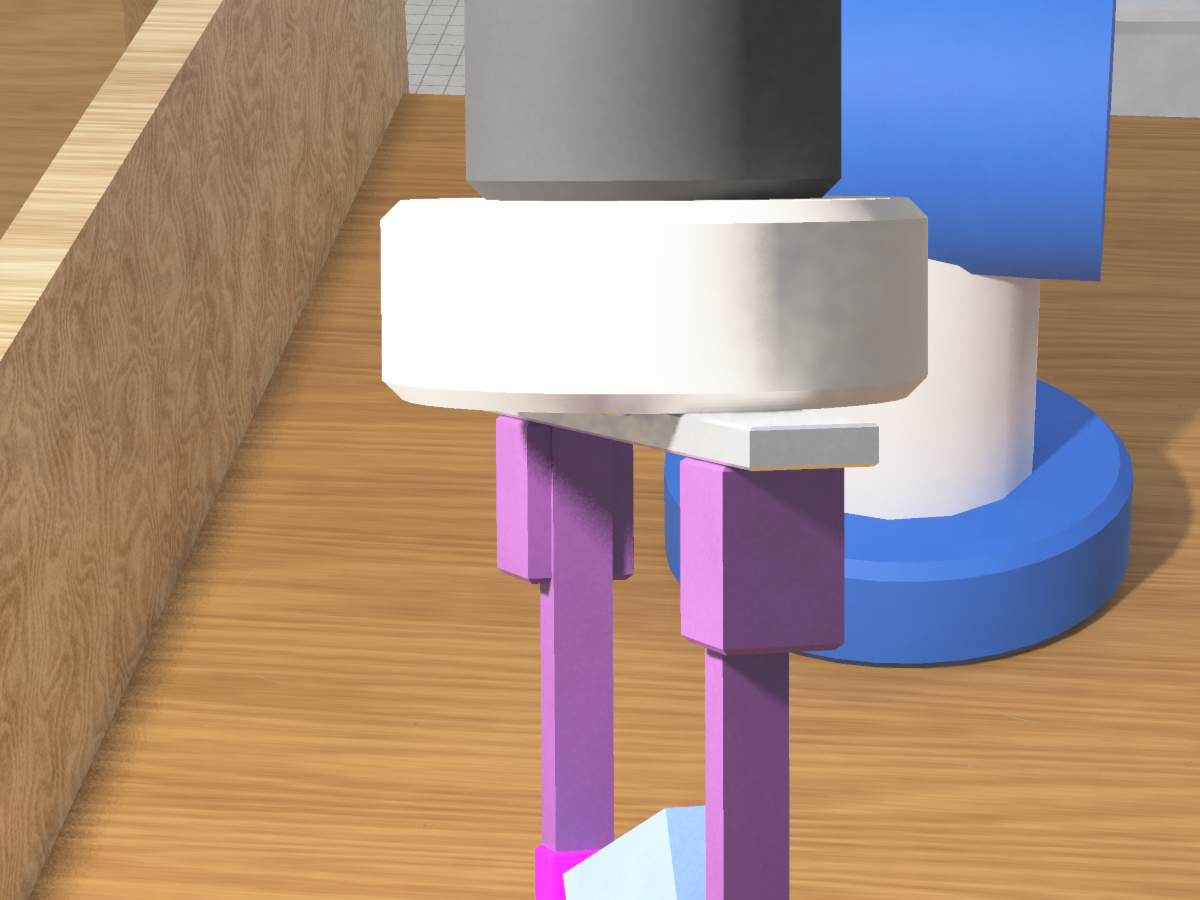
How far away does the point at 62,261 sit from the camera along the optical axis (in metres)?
0.955

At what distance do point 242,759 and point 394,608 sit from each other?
0.294 ft

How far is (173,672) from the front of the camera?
1047 mm

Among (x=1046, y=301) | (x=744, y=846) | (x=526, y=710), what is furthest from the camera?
(x=1046, y=301)

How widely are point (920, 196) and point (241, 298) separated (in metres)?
0.271

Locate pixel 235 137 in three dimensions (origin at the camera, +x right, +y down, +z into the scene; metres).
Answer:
(-0.116, -0.099, 1.146)

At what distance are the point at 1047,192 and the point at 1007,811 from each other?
0.550 feet

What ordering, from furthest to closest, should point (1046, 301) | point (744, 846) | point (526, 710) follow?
point (1046, 301), point (526, 710), point (744, 846)

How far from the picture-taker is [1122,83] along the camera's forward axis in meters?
3.101

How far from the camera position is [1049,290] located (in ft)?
4.132

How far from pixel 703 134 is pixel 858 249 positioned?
28 mm

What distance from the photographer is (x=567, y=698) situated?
590 millimetres

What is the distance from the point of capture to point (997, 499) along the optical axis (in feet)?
3.459

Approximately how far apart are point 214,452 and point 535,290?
632mm

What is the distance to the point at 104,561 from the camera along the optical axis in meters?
1.010

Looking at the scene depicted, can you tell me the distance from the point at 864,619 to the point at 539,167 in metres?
0.517

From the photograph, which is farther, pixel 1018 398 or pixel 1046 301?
pixel 1046 301

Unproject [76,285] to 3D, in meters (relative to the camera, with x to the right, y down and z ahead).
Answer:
(-0.140, -0.044, 0.969)

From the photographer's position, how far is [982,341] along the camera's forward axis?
102.6 cm

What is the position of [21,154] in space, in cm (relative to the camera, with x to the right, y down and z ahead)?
(-35.2, -18.0, 219.8)

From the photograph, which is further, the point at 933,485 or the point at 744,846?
the point at 933,485

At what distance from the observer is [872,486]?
1043mm

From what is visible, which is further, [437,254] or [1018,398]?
[1018,398]
